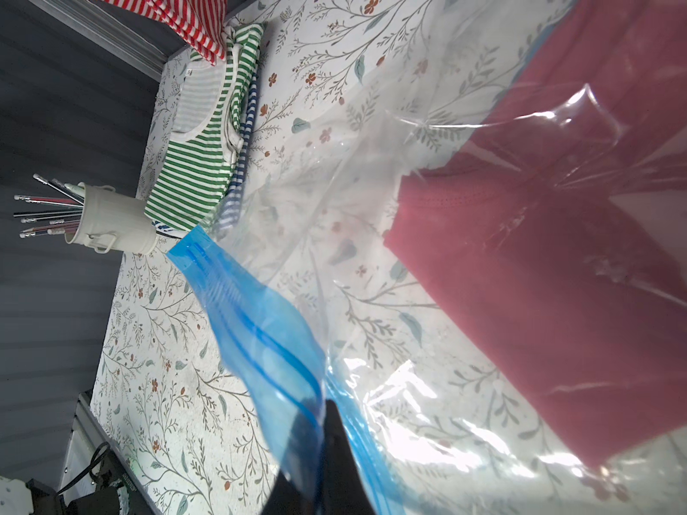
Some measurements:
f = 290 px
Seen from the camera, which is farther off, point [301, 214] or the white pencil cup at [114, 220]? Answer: the white pencil cup at [114, 220]
